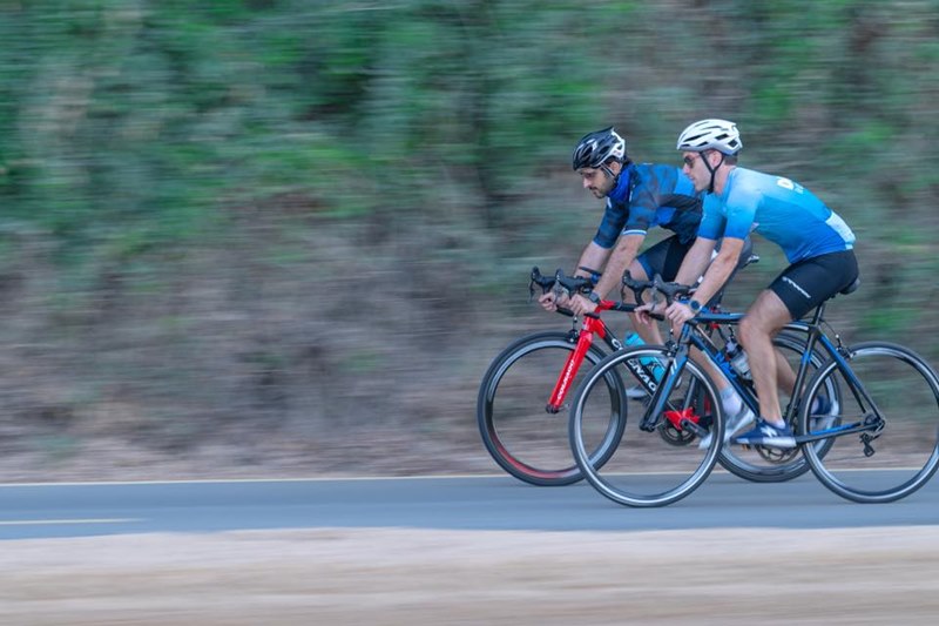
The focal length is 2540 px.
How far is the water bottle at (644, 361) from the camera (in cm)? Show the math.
Opposite edges: (625, 335), (662, 375)
Physical size ≈ 33.2 cm
Size in the image = √((662 - 625)² + (375 - 335)²) = 54 px
Depth = focal length · physical size / size in the image = 2540 · 33.2 / 54 = 1561.6 cm
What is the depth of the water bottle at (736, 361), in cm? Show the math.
Opposite edges: (731, 339), (744, 379)
Physical size ≈ 26.5 cm
Size in the image = √((744 - 731)² + (379 - 339)²) = 42 px
Depth = focal length · physical size / size in the image = 2540 · 26.5 / 42 = 1602.6 cm
